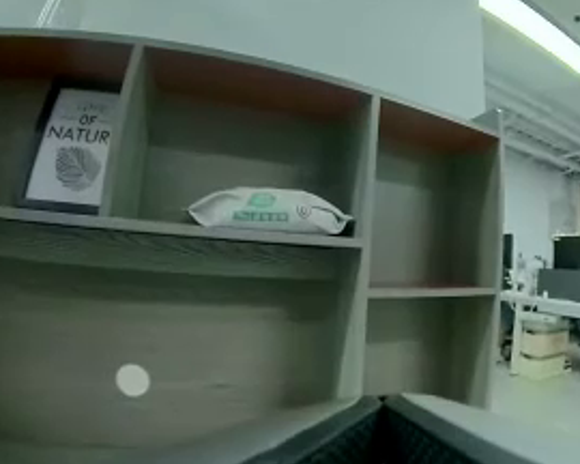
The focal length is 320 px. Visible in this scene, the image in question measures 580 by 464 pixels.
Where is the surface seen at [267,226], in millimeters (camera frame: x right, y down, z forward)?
(-28, -6, 405)

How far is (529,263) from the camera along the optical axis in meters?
2.40

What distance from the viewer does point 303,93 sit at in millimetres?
444

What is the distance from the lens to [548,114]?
2.71 metres

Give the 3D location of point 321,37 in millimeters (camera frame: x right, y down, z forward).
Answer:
(44, -364, 554)

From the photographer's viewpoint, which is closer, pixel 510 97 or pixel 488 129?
pixel 488 129

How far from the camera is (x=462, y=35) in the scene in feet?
2.07

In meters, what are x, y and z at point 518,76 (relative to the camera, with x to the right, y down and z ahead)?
(2.055, -1.503, 2.345)

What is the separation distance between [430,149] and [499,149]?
142mm

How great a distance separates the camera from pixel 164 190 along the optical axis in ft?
1.59

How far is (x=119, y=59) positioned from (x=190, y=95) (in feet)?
0.41

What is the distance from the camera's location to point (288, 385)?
508 mm

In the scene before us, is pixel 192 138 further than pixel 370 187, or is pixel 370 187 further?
pixel 192 138

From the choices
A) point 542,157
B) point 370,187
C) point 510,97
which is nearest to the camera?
point 370,187

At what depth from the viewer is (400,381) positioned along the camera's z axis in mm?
552

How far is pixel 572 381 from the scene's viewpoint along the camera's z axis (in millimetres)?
2010

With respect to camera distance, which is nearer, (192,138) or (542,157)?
(192,138)

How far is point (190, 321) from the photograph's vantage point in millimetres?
483

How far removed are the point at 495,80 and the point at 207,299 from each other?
3211 millimetres

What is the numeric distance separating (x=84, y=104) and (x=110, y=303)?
290mm

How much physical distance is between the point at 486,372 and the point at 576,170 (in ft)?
16.99

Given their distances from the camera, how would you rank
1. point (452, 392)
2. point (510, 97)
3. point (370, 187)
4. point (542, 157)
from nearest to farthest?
point (370, 187) → point (452, 392) → point (510, 97) → point (542, 157)

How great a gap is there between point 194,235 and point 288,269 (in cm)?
18.5
